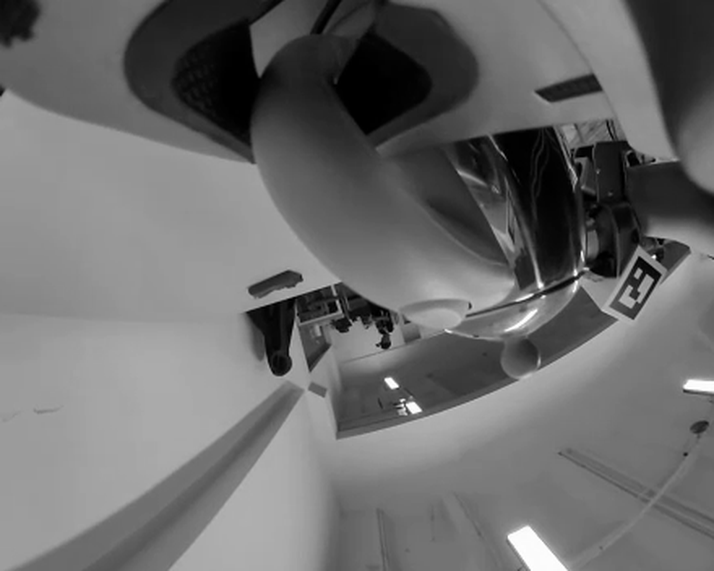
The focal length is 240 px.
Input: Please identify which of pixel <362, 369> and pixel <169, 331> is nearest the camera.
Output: Pixel <169, 331>
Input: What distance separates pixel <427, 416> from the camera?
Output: 8.3 ft
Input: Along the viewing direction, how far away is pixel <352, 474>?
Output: 7.9 ft
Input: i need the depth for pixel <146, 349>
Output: 2.3 ft
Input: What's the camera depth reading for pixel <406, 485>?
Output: 7.9 ft
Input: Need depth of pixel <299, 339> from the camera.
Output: 9.4 ft
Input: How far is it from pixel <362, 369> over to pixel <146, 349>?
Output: 14.0 ft
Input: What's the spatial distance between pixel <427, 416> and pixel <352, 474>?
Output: 3.5 ft
